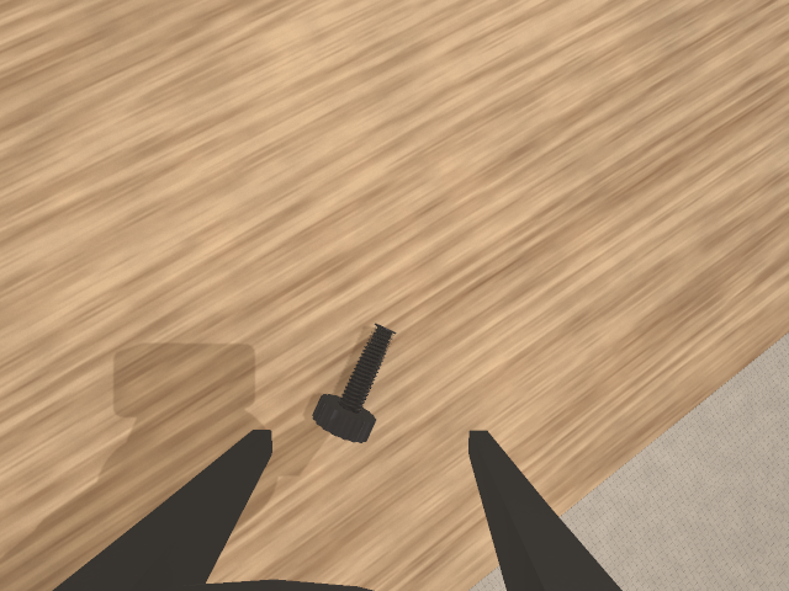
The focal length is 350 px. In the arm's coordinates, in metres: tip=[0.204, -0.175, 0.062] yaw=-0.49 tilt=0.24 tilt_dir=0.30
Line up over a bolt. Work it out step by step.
Bolt: at (348, 409)
Going straight down, the gripper lands at: (356, 376)
Gap right in the picture ≈ -0.005 m
Gap up in the picture ≈ -0.018 m
Picture right, in the arm's axes = (cos(yaw), sin(yaw)) = (cos(-0.49), sin(-0.49)) = (0.882, -0.471)
Picture up, in the arm's axes = (-sin(yaw), cos(yaw)) = (0.471, 0.882)
Move = gap right × picture right + gap up × picture up = -0.005 × (0.882, -0.471) + (-0.018) × (0.471, 0.882) = (-0.013, -0.014) m
Target = tip + move = (0.204, -0.175) + (-0.013, -0.014) = (0.191, -0.189) m
Distance to move = √((-0.013)² + (-0.014)²) = 0.019 m
Lined up before the move (within 0.02 m)? 0.019 < 0.02, so yes
